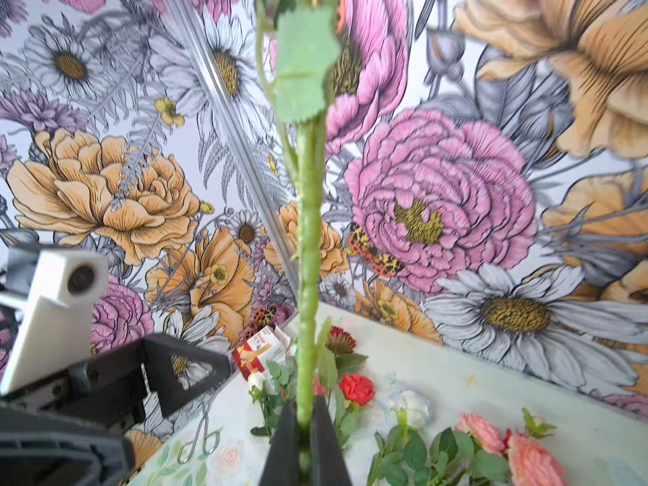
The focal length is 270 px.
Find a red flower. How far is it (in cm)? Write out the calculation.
Pixel: (356, 388)
Opposite edges: (342, 381), (373, 397)
Size in pixels = sqrt((373 - 342)**2 + (397 - 381)**2) = 35 px
Actual size ~ 6.8 cm
Distance = focal length * actual size / size in pixels = 270 * 6.8 / 35 = 52.5 cm
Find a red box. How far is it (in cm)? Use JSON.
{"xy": [262, 349], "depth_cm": 74.2}
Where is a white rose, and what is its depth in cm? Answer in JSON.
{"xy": [408, 404], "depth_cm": 50.2}
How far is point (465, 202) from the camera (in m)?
0.457
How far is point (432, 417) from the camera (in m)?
0.508
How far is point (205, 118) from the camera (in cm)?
69.6
